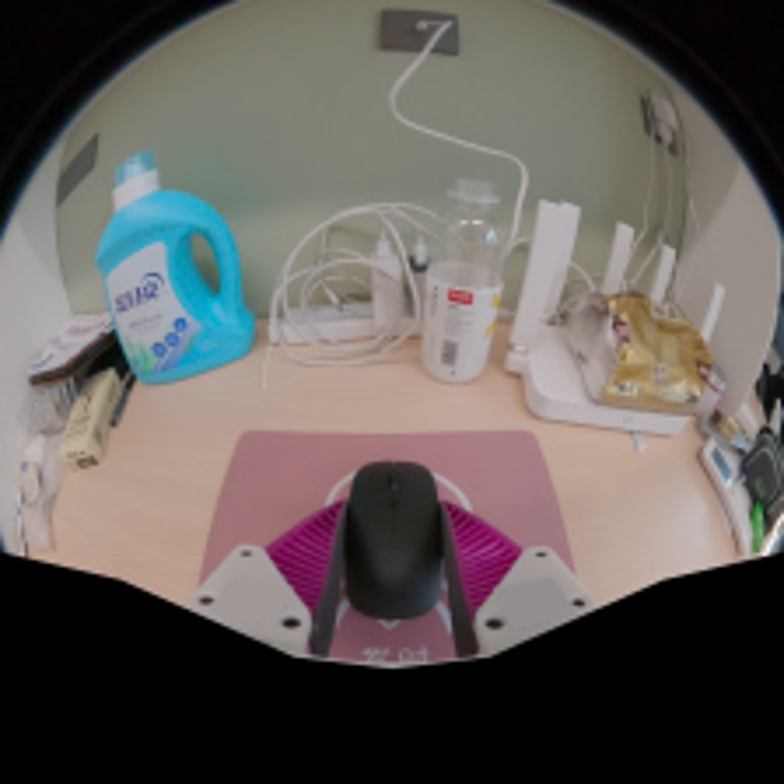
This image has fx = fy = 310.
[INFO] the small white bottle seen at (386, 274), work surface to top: 10.5cm.
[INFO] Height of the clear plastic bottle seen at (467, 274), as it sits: 17.9cm.
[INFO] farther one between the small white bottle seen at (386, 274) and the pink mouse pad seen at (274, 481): The small white bottle.
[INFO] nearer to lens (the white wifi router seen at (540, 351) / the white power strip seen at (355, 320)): The white wifi router.
